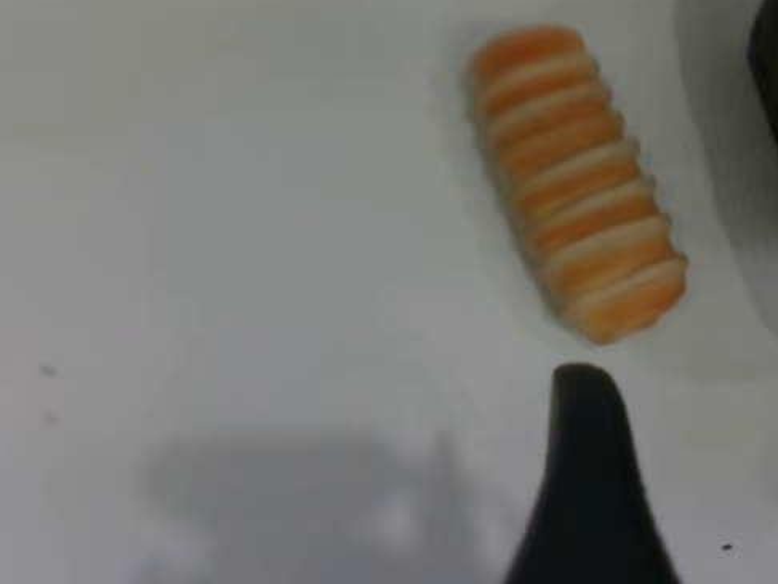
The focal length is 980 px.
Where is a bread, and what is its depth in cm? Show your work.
Pixel: (594, 228)
Endpoints: (509, 32), (639, 328)
Size in the image = √((639 - 509)² + (328 - 32)²) = 323 px
Real size ≈ 14.6 cm
Depth = focal length · real size / size in the image = 980 · 14.6 / 323 = 44.3 cm
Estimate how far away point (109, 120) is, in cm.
45.2
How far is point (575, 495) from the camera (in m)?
0.095
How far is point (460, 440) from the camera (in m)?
0.429
